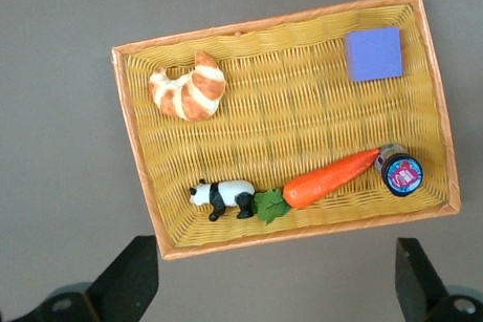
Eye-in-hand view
Give the depth of the basket at (x=292, y=114) relative to the camera.
Answer: The depth at the basket at (x=292, y=114) is 565 mm.
Do you know how wide the basket at (x=292, y=114) is?
Answer: Side to side, the width of the basket at (x=292, y=114) is about 274 mm.
